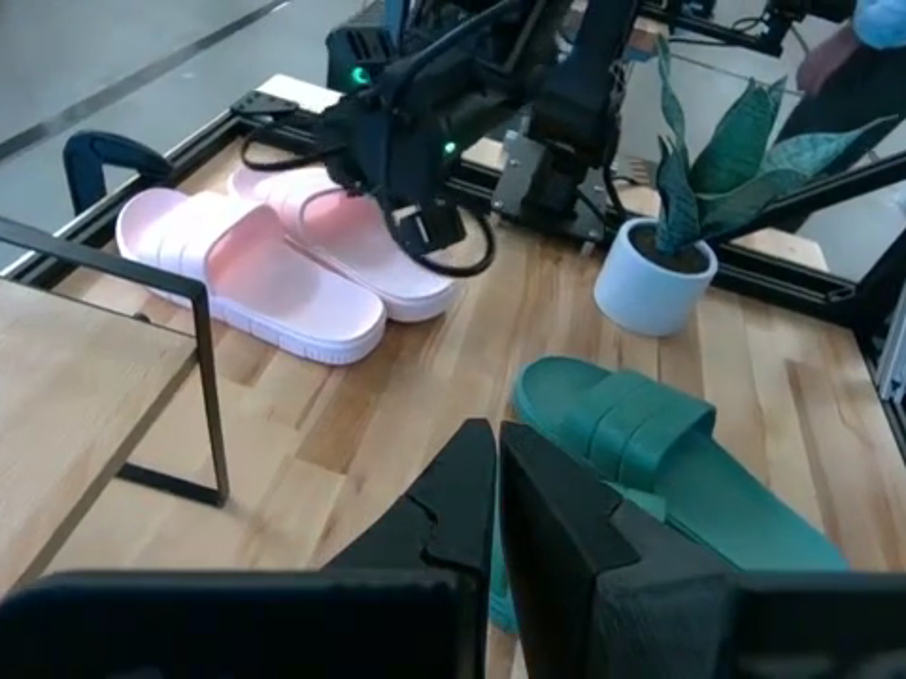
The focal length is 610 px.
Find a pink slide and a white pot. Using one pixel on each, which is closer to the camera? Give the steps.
Pink slide: at (208, 236), depth ≈ 47.8 cm
White pot: at (648, 295), depth ≈ 56.7 cm
Depths: 47.8 < 56.7
Closer: pink slide
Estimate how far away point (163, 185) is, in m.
0.595
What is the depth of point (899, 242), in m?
0.612
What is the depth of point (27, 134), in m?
2.222
